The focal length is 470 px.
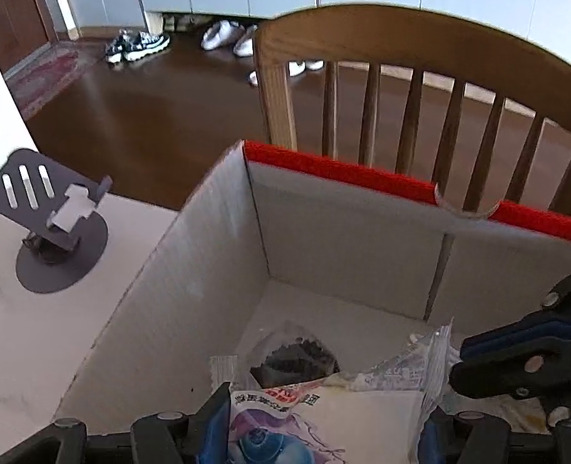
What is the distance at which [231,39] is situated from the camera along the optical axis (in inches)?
81.13

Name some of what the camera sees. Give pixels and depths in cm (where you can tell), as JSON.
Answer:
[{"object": "big cardboard box", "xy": [224, 240], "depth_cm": 22.9}, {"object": "wooden chair", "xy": [437, 71], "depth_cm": 50.9}, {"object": "blueberry snack packet", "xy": [325, 453]}, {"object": "grey phone stand", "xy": [49, 227], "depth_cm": 28.5}]

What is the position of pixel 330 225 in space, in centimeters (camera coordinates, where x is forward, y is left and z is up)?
(23.2, -2.2, 0.3)

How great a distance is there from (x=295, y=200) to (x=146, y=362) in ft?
0.338

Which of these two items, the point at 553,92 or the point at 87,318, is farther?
the point at 553,92

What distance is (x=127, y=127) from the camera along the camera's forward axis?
5.757 ft

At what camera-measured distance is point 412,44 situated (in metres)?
0.506

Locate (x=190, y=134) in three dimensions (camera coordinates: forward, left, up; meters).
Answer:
(1.667, 0.345, 0.358)

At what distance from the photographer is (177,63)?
81.02 inches

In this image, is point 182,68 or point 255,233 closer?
point 255,233

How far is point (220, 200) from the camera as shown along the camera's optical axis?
217 millimetres

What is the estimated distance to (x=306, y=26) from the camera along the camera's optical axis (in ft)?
1.733

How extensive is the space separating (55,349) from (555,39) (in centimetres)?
169.8

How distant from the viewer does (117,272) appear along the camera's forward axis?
0.318 metres

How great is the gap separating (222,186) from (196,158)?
55.04 inches

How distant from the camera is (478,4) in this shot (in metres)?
1.413

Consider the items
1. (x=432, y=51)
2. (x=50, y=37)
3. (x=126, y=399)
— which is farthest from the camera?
(x=50, y=37)

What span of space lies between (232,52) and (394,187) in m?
2.030
